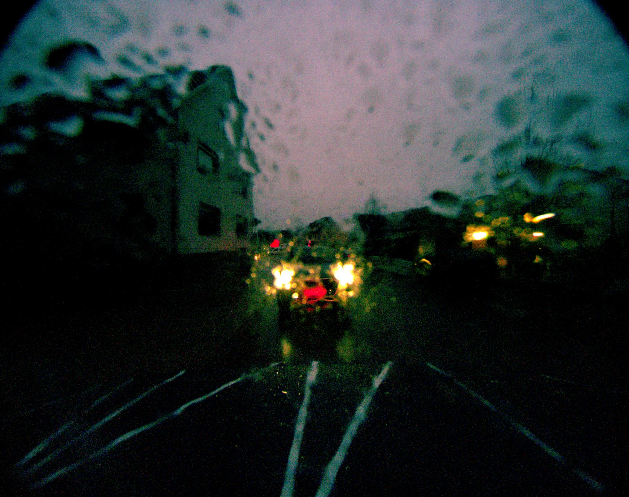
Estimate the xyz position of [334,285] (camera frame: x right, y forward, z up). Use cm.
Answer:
(45, 532, -83)

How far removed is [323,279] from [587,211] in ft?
89.3

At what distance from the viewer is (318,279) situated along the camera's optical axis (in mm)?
5117

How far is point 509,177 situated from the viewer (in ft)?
21.9

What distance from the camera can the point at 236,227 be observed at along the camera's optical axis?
13359 mm

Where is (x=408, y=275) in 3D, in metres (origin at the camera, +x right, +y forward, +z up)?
(5.50, 13.15, -1.46)

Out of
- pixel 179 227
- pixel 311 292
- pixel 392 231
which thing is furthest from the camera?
pixel 392 231

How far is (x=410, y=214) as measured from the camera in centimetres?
5145

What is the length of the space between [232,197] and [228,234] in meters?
2.29

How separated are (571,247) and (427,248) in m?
13.8

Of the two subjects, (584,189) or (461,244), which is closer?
(461,244)

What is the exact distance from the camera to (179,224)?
8392mm

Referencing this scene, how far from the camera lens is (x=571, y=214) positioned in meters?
19.9

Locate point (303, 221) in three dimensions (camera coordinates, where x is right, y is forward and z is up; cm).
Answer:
(-269, 4722, 628)

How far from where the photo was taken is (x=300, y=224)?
156ft

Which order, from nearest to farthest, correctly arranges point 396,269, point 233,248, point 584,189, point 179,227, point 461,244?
point 179,227 → point 233,248 → point 461,244 → point 396,269 → point 584,189

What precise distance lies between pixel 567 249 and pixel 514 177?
21.0 metres

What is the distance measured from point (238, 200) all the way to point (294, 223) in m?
33.6

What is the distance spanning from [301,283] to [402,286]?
249 inches

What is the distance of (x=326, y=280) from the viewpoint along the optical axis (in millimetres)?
5310

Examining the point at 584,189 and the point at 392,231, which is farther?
the point at 392,231

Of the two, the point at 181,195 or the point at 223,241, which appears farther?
the point at 223,241

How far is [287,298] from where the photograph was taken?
16.7 ft
